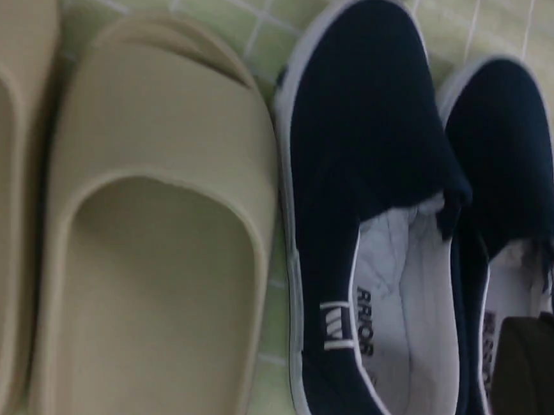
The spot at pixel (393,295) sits 11.6 in from the camera.
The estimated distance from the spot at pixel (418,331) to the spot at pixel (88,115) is 7.0 in.
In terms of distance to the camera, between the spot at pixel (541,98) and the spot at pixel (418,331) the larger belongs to the spot at pixel (541,98).
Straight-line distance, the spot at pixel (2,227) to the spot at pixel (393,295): 7.2 in.
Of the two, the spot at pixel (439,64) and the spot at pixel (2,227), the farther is the spot at pixel (439,64).
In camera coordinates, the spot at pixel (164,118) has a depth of 9.5 in.
